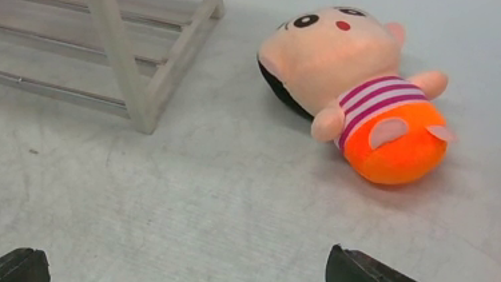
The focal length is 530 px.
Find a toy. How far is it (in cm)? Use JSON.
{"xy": [330, 62], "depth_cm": 41.3}
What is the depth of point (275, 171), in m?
0.46
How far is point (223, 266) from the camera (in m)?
0.42
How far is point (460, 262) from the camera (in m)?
0.39
